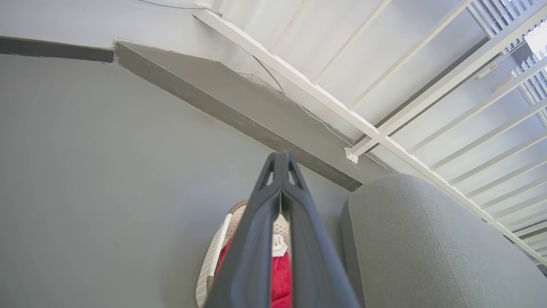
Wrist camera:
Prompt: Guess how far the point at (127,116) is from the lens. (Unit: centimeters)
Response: Estimated at 57.2 centimeters.

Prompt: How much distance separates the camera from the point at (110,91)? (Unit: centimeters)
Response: About 58.4 centimeters from the camera.

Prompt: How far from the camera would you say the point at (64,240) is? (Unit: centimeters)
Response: Its depth is about 35.5 centimeters.

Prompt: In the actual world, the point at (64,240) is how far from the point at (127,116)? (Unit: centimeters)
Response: Somewhere around 33.4 centimeters.

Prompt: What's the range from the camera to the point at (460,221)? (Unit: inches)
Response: 21.2 inches.

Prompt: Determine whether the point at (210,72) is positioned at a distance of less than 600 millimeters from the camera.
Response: Nope

